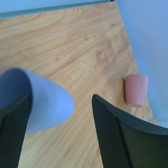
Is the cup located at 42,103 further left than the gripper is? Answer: yes
